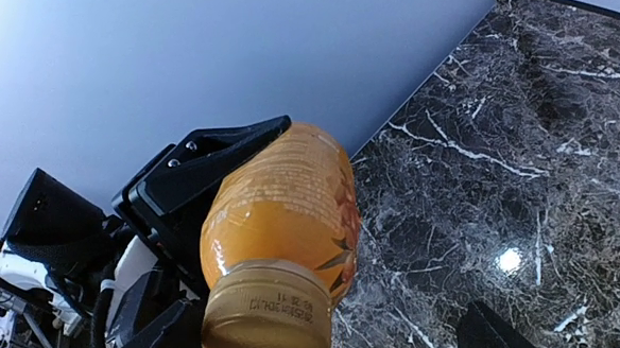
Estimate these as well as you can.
1. How far away along the pointing direction is the orange bottle from the gripper fingertips?
A: 29 millimeters
B: 53 millimeters
A: 29 millimeters
2. Does the orange bottle appear on the left or right relative to the tool tip?
A: right
B: left
B: left
3. For alignment with the tan-gold cap, would you move the gripper left or right?
A: left
B: right
A: left
4. Report the depth value at the tan-gold cap.
A: 42 millimeters
B: 19 millimeters
C: 9 millimeters
D: 91 millimeters
D: 91 millimeters
